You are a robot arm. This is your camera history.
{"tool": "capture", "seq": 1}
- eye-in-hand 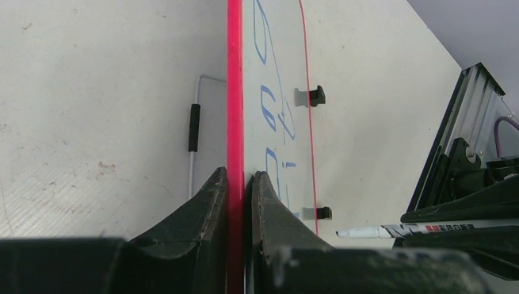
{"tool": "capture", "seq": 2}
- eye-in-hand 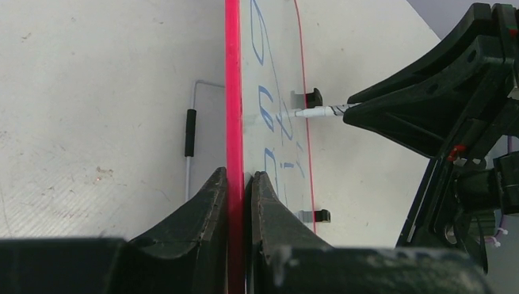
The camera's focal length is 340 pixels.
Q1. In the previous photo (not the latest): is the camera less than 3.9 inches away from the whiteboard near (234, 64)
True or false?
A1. false

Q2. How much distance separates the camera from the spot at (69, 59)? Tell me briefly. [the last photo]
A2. Depth: 13.3 inches.

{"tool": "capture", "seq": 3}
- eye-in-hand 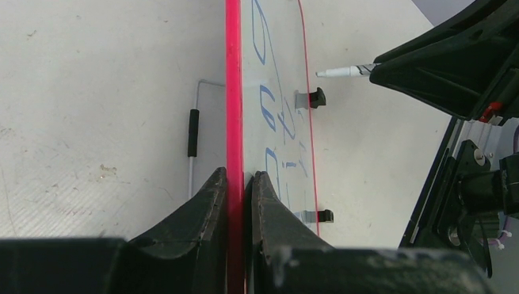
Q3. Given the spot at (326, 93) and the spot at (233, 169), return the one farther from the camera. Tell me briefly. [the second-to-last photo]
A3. The spot at (326, 93), by depth.

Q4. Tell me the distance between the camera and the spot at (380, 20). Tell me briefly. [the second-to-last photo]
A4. Depth: 23.0 inches.

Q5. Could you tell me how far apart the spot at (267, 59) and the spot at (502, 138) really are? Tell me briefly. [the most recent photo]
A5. It's about 26.2 inches.

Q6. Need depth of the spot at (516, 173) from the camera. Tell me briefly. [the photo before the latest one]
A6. Depth: 17.9 inches.

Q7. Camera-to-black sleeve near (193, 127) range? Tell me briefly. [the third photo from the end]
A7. I'd say 14.7 inches.

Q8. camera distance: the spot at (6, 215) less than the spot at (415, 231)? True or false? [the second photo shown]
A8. true

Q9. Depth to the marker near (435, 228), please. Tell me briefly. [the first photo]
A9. Roughly 9.4 inches.

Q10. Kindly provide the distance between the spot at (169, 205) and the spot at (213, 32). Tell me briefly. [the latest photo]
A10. approx 8.5 inches

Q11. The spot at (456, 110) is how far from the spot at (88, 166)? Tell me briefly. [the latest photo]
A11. The distance is about 12.7 inches.

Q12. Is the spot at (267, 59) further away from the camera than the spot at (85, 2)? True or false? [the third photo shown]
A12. false

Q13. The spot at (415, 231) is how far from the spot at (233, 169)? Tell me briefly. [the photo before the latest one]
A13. Looks like 18.2 inches.

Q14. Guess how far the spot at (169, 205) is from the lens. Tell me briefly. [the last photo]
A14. Close to 13.8 inches.

